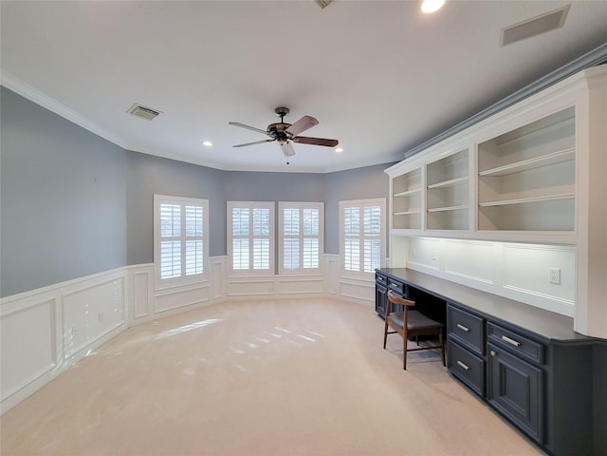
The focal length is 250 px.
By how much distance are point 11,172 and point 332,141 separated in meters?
3.03

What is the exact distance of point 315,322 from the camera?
13.9 ft

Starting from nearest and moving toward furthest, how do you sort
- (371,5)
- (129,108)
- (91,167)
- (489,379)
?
(371,5) → (489,379) → (129,108) → (91,167)

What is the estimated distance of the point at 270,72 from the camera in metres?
2.13

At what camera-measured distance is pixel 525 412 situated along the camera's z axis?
1.84 metres

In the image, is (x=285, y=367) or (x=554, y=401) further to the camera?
(x=285, y=367)

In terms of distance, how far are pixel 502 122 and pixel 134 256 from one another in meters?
5.19

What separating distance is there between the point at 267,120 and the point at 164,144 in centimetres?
210

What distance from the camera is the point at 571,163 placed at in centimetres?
214

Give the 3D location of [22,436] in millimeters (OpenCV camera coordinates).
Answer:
(-2144, 1587, 1944)

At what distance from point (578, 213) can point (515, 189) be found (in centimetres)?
94

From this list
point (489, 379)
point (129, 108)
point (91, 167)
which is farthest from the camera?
point (91, 167)

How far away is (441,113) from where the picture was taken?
294 cm

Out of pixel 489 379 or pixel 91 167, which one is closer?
pixel 489 379

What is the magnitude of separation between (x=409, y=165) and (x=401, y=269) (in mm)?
1787

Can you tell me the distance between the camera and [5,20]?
1.60 metres

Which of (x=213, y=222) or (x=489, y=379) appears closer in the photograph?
(x=489, y=379)

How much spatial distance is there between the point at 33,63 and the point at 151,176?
2.47 metres

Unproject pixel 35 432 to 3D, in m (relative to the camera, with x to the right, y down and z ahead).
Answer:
(-2.08, 1.59, 1.98)

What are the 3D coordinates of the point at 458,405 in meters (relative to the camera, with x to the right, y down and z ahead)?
(1.37, 1.57, 2.26)

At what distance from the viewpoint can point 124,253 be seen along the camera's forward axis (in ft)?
13.4

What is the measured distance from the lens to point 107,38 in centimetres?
175

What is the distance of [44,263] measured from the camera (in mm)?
2617
